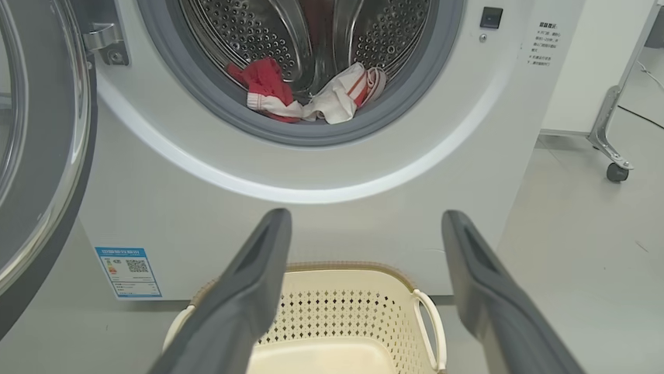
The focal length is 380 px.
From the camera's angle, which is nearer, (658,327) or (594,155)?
(658,327)

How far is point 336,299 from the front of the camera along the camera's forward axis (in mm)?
527

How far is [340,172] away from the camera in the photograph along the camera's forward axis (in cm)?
48.5

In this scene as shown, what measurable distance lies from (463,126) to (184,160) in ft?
1.10

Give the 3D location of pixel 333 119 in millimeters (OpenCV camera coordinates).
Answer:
(2, -81, 453)

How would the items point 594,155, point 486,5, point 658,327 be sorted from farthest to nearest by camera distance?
point 594,155
point 658,327
point 486,5

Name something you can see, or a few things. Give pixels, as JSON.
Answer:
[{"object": "steel drum", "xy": [225, 1]}]

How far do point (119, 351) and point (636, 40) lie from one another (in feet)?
4.30

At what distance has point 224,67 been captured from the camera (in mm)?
455

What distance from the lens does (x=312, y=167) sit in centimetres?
48.5

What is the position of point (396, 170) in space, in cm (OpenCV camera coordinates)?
(8.2, -2.2, 47.3)

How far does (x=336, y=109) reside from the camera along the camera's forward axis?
0.45 metres

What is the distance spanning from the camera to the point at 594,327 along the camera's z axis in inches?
23.38

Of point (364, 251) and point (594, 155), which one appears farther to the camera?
point (594, 155)

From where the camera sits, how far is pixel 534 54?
0.38 m

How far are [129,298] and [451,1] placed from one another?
582 mm

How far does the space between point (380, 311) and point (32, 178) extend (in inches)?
15.00

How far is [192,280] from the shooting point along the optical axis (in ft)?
1.88
